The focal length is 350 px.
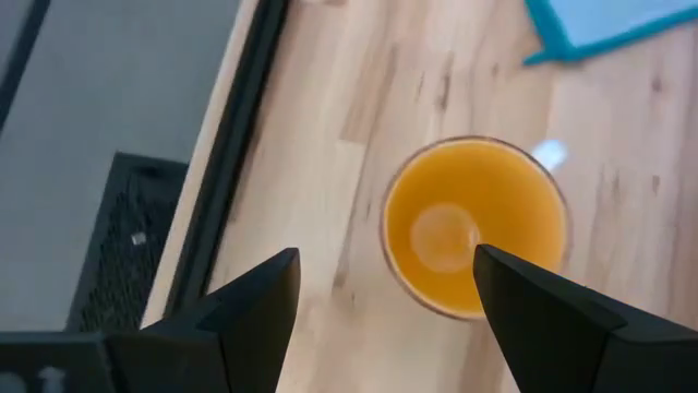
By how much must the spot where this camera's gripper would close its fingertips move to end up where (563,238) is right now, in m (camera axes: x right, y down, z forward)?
(0.087, -0.001, 0.052)

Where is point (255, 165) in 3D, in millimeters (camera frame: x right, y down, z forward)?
(-81, -29, 297)

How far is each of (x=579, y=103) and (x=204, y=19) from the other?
1.430 m

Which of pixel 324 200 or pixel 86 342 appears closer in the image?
pixel 86 342

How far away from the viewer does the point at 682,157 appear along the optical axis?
10.16 inches

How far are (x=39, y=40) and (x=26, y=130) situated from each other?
375mm

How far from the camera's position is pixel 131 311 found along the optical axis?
52.1cm

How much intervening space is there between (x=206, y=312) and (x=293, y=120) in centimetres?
25.2

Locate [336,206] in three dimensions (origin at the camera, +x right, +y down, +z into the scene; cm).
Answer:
(-1.3, 0.6, 28.3)

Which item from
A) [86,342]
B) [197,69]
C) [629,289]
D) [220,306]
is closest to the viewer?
[86,342]

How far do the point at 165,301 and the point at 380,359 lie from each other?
0.172 metres

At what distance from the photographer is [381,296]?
10.52 inches

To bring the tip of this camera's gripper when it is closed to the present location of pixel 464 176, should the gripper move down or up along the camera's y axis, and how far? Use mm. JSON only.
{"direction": "up", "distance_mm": 32}

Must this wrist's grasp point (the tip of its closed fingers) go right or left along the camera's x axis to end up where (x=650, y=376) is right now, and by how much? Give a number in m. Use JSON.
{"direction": "right", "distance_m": 0.032}

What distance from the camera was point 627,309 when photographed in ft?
0.213

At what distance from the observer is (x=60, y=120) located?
51.94 inches

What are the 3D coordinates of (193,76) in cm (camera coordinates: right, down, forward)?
(-58.6, -45.2, 129.4)

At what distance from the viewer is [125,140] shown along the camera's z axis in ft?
4.188

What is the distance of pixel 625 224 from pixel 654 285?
4.6cm

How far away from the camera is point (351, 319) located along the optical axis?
267mm

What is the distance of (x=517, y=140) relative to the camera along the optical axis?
27.5 cm

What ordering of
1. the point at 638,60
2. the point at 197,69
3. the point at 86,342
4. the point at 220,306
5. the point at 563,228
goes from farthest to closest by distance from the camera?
the point at 197,69
the point at 638,60
the point at 563,228
the point at 220,306
the point at 86,342

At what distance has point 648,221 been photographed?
25.4cm

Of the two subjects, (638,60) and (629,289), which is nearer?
(629,289)

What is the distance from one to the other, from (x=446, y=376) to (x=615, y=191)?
0.605ft

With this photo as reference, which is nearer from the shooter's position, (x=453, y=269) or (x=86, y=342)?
(x=86, y=342)

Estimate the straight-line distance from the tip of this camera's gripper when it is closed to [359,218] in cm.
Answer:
17.0
